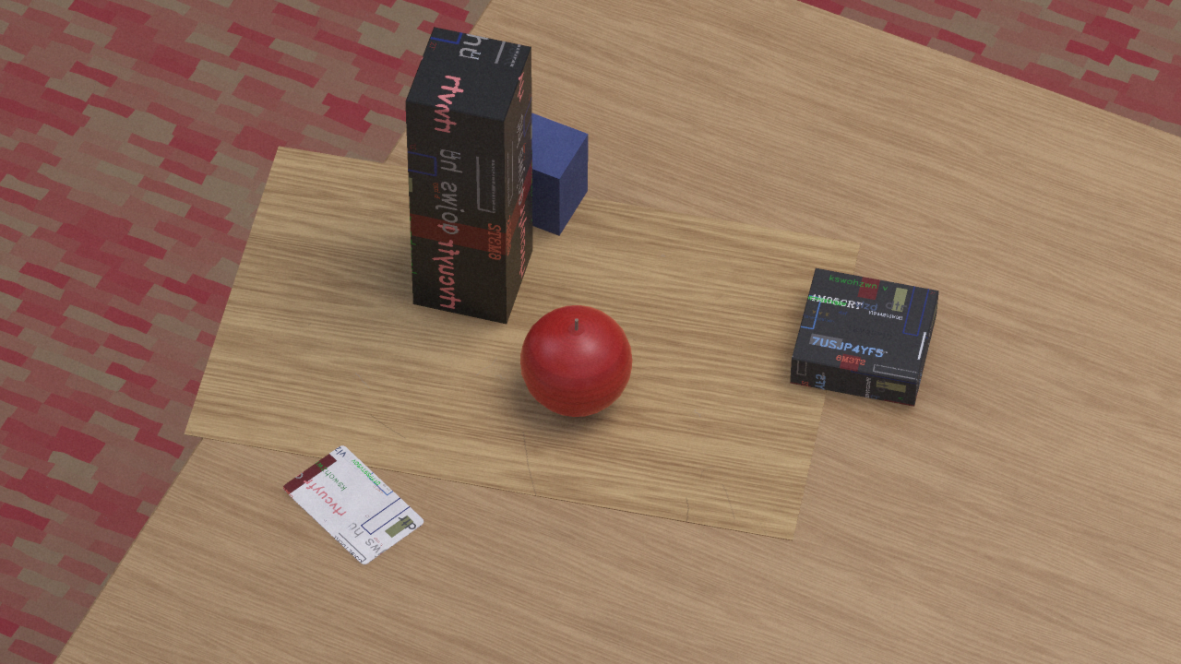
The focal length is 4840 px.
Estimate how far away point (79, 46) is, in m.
4.677
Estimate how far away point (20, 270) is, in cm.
450.6
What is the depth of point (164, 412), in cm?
440.6
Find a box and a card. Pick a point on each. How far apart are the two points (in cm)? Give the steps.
Box: at (470, 174), depth: about 321.4 cm
Card: at (353, 504), depth: about 323.7 cm
Difference in the image plane: about 23.4 cm
Depth difference = 323.7 - 321.4 = 2.3 cm
Straight-line distance = sqrt(difference in the image plane^2 + depth difference^2) = sqrt(23.4^2 + 2.3^2) = 23.5 cm
